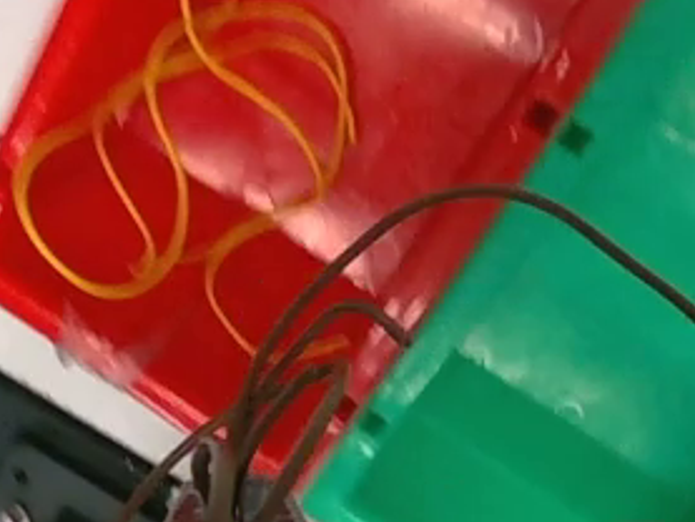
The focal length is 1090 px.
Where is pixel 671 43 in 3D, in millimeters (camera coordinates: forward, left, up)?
(262, -73, 49)

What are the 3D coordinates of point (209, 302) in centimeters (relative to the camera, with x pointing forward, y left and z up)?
(33.5, 4.3, -1.3)

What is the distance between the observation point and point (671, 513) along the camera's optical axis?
353 millimetres

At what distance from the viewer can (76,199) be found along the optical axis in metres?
0.310

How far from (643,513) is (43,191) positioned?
214 mm

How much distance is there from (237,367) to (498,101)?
0.110 meters

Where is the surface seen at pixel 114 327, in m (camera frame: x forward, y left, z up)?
(0.300, 0.066, -0.019)

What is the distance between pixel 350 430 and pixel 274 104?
0.110 m

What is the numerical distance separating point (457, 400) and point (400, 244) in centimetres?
8.0

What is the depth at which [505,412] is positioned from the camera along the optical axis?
35.6 centimetres

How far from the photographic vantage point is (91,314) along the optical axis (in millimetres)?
298

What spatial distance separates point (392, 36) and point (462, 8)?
0.071 feet

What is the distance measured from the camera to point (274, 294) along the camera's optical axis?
35.1 centimetres

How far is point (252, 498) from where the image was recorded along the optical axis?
0.130 meters

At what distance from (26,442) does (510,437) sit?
18.2 centimetres

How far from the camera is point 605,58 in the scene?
0.255m

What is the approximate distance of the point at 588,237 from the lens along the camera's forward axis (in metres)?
0.334

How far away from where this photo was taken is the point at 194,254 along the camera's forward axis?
0.344 metres
